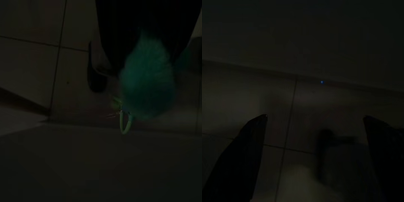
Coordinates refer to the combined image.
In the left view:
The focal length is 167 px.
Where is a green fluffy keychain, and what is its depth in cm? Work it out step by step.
Location: (149, 88)
Edge pixels: (142, 119), (153, 38)
Span in pixels = √((153 - 142)² + (119 - 38)²) = 82 px
Real span ≈ 3.5 cm
Distance from the camera = focal length × real span / span in pixels = 167 × 3.5 / 82 = 7.1 cm
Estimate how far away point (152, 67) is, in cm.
7.0
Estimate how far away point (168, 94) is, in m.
0.073
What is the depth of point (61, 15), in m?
0.611
